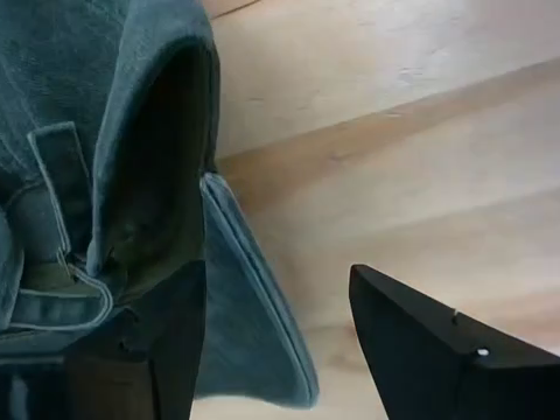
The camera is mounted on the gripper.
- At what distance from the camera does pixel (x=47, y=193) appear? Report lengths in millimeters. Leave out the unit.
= 137
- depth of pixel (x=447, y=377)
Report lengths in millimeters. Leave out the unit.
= 65
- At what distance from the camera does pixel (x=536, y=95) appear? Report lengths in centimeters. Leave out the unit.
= 12.6
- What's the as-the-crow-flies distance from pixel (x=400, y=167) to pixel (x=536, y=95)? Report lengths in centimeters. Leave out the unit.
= 4.5
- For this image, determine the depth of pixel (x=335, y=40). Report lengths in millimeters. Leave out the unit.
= 122
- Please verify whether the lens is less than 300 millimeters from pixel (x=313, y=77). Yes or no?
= Yes.
